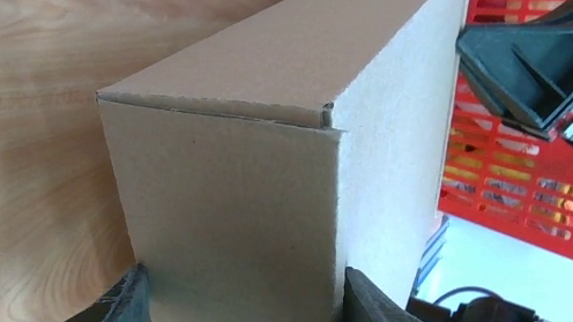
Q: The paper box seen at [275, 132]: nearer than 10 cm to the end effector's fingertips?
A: Yes.
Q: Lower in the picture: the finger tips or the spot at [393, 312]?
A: The spot at [393, 312].
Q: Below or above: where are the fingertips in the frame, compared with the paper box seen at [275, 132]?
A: Below.
